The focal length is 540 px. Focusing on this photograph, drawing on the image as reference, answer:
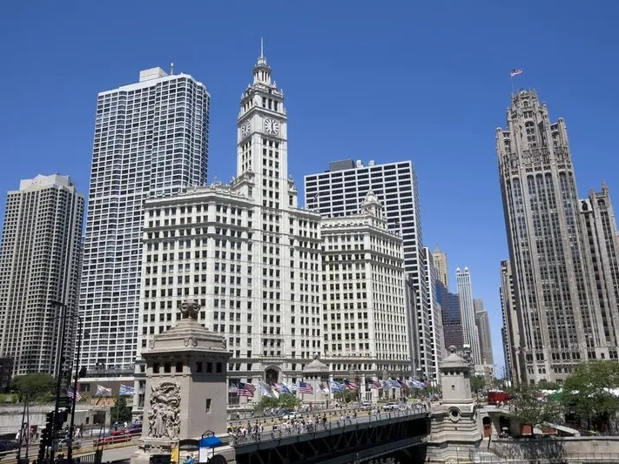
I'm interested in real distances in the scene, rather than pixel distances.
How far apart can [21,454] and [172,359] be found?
1901 cm

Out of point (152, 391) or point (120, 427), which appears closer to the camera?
point (152, 391)

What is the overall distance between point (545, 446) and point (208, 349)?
209 feet

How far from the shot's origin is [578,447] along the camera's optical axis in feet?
262

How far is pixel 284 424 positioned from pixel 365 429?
11.2 meters

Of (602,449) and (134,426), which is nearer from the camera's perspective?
(134,426)

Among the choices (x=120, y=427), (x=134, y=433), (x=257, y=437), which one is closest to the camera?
(x=257, y=437)

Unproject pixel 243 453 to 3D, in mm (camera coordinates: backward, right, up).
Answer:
(-44404, -5499, -18497)

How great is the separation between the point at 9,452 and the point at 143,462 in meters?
13.0

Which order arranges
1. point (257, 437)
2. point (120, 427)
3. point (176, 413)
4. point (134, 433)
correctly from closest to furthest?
1. point (176, 413)
2. point (257, 437)
3. point (134, 433)
4. point (120, 427)

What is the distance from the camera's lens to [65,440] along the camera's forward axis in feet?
167

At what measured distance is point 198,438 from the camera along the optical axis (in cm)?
3689

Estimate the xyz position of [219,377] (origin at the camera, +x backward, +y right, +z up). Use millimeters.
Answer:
(-40280, -6760, -11009)

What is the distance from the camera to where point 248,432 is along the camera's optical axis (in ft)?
168

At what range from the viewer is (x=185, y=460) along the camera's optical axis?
115ft

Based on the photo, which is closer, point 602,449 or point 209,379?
point 209,379

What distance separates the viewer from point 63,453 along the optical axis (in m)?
45.0

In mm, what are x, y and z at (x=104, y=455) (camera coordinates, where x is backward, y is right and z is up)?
(-42699, -16444, -17960)

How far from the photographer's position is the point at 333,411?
3135 inches

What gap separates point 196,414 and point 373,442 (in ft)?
130

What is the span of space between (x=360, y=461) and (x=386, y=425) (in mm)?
9624

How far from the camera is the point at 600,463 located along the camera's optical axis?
77.7 meters

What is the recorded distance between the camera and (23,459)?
40068 mm
